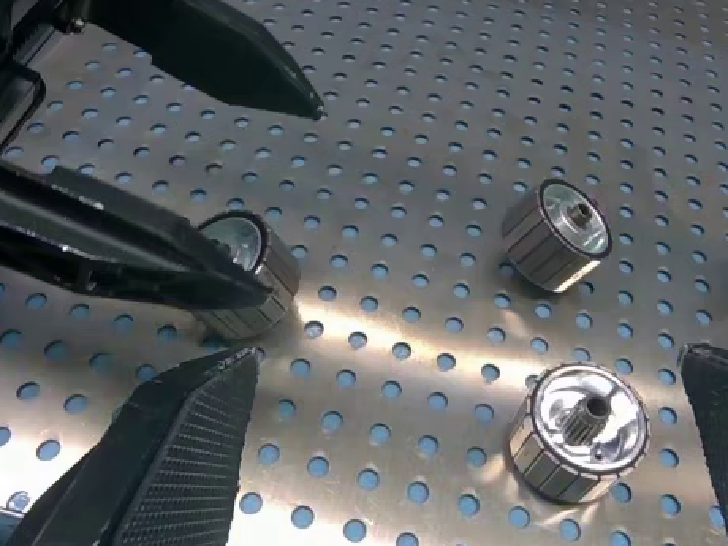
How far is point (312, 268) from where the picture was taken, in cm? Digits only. 23.3
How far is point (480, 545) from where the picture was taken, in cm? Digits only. 17.7
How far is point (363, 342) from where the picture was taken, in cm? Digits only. 21.7
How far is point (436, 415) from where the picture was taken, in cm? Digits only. 20.0
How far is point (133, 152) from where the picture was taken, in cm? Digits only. 26.1
